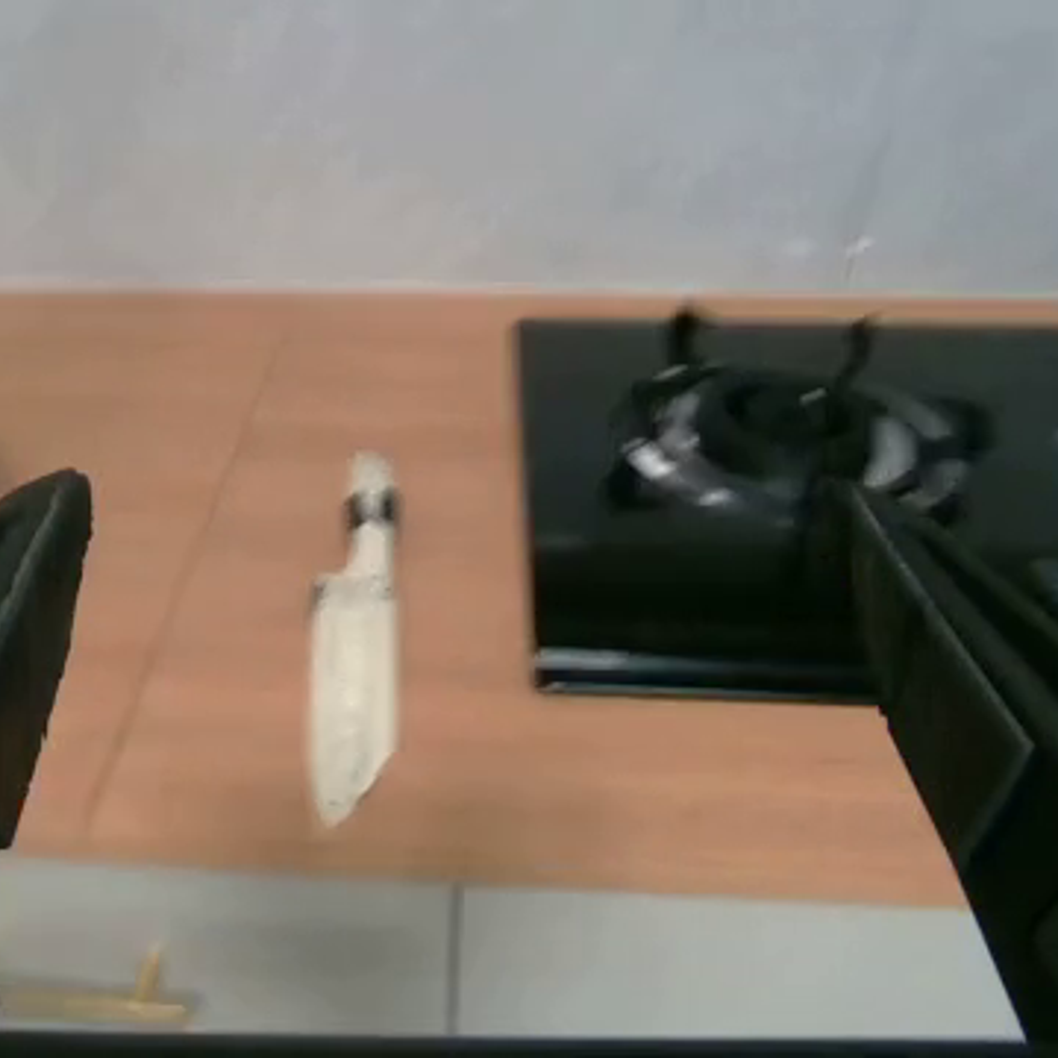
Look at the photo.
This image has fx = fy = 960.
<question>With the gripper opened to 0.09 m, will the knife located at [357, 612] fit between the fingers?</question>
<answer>yep</answer>
